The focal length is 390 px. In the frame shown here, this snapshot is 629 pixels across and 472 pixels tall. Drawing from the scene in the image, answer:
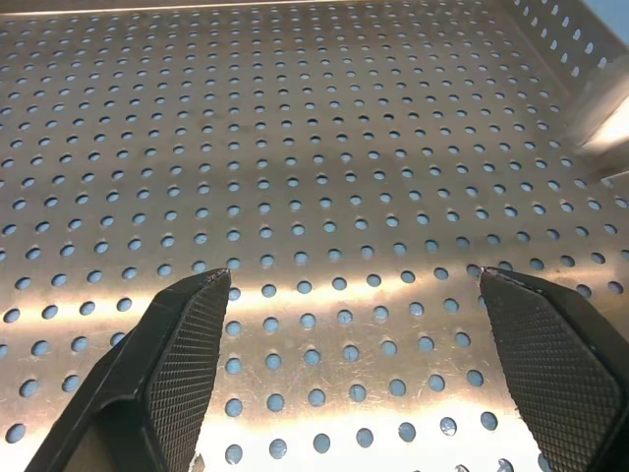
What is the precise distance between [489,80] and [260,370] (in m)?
0.253

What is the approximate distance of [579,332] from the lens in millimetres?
67

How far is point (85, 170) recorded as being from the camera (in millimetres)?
226

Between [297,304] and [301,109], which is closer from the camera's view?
[297,304]

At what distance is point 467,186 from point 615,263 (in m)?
0.081

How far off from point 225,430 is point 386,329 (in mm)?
78

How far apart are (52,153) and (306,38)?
0.196m

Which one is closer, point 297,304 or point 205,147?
point 297,304

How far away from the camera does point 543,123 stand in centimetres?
25.0

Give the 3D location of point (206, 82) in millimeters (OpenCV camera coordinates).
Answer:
(-71, -108, 272)

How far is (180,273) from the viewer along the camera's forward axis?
0.616 feet

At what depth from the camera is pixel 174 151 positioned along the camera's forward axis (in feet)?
0.773

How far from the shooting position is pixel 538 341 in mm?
77

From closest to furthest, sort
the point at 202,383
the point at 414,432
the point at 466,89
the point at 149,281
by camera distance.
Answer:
the point at 202,383 → the point at 414,432 → the point at 149,281 → the point at 466,89

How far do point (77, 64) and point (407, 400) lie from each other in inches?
12.30

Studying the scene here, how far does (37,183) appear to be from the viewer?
22.0 cm

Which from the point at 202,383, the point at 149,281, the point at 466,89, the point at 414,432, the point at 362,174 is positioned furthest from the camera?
the point at 466,89

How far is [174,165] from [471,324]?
0.592ft

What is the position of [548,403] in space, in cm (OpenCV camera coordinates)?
(4.6, 3.2, 7.3)

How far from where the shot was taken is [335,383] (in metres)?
0.159

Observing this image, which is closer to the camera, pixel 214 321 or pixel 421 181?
pixel 214 321

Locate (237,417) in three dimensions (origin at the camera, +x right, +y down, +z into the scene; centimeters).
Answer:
(-2.8, 7.2, 15.2)

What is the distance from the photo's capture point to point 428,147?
23.7cm
